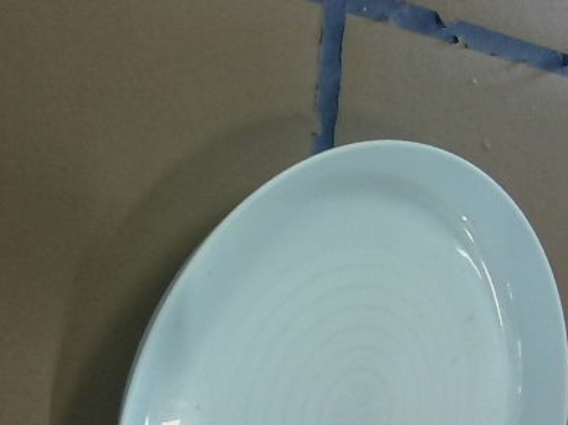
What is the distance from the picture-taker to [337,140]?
9.13 inches

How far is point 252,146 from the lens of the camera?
0.213 meters

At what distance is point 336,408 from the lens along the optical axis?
233 millimetres

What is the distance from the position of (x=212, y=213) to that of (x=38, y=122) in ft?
0.187

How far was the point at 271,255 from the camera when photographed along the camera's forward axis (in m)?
0.214

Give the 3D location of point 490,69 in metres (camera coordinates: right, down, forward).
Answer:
(0.082, -0.057, 0.274)

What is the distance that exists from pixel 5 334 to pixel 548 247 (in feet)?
0.738

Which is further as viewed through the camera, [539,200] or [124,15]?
[539,200]

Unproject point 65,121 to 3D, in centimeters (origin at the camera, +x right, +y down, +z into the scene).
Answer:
(-5.8, -2.4, 18.0)

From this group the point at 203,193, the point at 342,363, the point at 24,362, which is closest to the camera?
the point at 24,362

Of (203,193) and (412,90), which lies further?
(412,90)

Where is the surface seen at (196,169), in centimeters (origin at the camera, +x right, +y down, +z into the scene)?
(-2.6, -1.3, 20.2)

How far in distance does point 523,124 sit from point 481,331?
0.087 m

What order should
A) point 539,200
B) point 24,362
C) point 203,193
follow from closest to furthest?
point 24,362 < point 203,193 < point 539,200

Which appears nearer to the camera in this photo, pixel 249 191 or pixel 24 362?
pixel 24 362

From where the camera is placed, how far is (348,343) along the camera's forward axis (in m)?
0.235

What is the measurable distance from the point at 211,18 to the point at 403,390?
0.482 feet

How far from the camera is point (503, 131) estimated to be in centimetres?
28.0

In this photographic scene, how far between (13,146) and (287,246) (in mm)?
87

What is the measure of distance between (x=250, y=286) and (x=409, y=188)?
0.226ft

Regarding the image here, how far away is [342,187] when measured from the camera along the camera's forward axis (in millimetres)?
223

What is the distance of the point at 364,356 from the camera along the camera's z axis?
0.787ft

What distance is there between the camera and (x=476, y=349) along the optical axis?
272 mm
